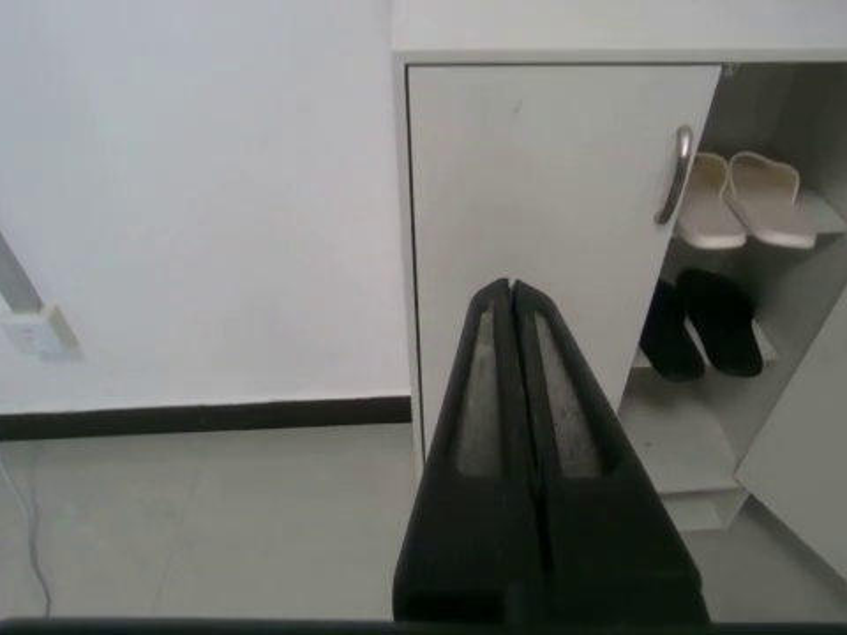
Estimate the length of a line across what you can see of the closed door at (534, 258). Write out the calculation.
Physical size ≈ 25.0 cm
Opposite edges: (413, 258), (662, 258)
Size in pixels = 662 - 413 = 249 px
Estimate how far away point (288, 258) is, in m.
0.892
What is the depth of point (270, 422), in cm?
111.8
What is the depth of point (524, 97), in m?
0.453
